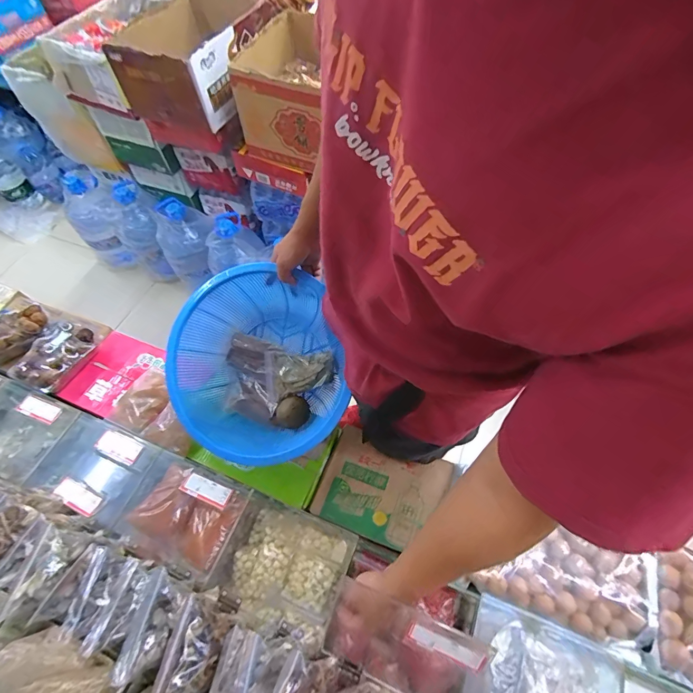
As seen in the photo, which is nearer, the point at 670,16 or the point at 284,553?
the point at 670,16

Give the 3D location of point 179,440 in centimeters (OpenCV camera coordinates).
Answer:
(-33.1, 18.7, 75.4)

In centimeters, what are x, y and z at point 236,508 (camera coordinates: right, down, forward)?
(-19.0, 28.0, 65.5)

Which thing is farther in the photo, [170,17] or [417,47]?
[170,17]

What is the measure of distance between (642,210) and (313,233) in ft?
1.650

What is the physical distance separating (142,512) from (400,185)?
2.262 feet

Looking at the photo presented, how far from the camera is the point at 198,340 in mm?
720

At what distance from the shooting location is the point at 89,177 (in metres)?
1.546

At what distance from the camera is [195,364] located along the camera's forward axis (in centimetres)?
73.3

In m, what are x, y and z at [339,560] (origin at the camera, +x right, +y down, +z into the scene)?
(-0.011, 0.347, 0.615)

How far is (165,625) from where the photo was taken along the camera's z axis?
484 mm

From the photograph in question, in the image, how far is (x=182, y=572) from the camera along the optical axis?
606mm

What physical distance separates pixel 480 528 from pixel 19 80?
1.821 metres

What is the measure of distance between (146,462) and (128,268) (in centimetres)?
134.7

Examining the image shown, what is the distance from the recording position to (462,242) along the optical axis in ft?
0.696

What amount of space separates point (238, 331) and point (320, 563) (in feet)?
1.483

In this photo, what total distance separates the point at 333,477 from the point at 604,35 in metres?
0.726

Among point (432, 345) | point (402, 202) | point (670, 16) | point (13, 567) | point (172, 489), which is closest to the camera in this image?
point (670, 16)

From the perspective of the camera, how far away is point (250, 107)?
1021mm

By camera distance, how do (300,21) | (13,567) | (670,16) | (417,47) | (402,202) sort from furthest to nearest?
(300,21) > (13,567) > (402,202) > (417,47) > (670,16)

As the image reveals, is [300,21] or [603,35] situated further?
[300,21]

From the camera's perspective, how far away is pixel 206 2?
3.824 ft

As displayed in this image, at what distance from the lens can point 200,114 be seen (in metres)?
1.074
